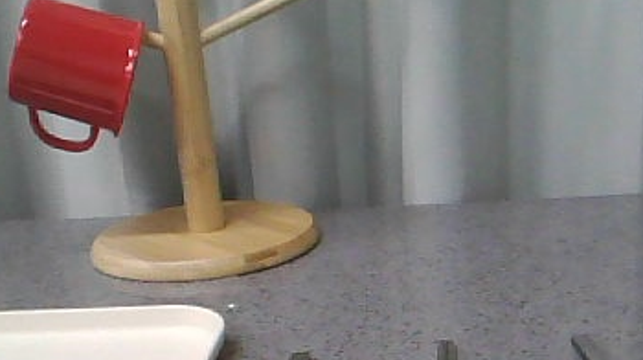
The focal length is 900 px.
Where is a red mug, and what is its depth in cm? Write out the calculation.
Pixel: (74, 57)
Opposite edges: (12, 62), (129, 92)
Apparent size = √((129 − 12)² + (92 − 62)²) = 121 px
Actual size ≈ 6.7 cm
Depth = focal length × actual size / apparent size = 900 × 6.7 / 121 = 49.8 cm
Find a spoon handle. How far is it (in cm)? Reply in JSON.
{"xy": [588, 348], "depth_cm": 41.2}
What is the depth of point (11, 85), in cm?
52.9
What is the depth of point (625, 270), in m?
0.515
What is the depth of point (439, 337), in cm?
44.2
